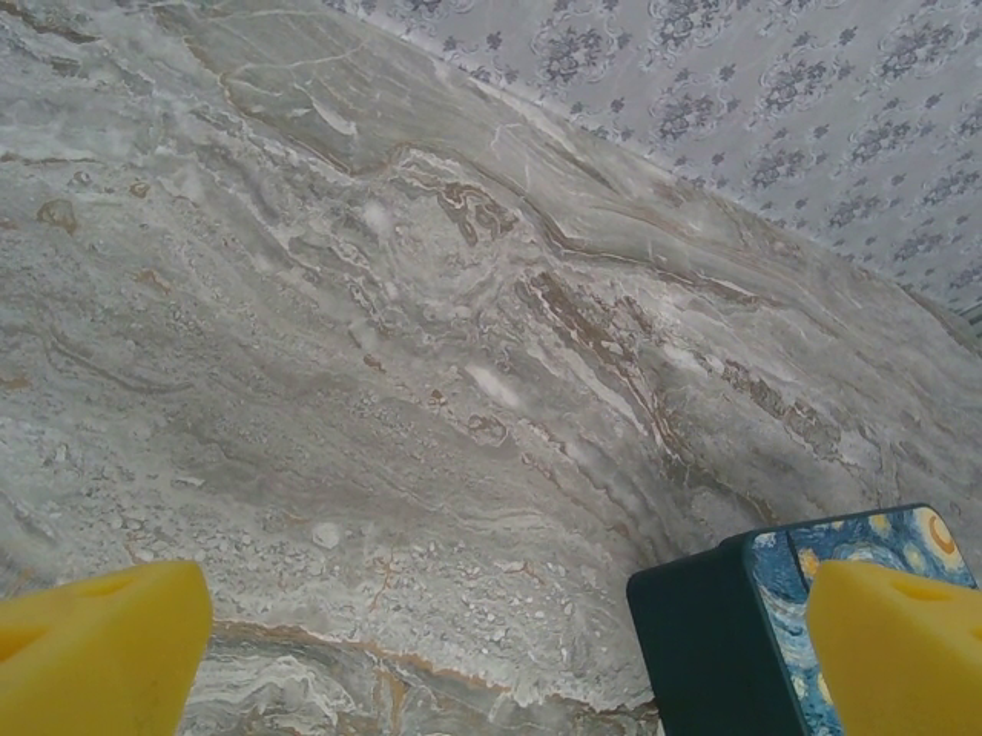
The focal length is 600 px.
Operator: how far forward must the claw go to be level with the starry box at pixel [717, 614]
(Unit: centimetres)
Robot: 10.9
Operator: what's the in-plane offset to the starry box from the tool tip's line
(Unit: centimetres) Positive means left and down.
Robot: (-8.7, +12.4)
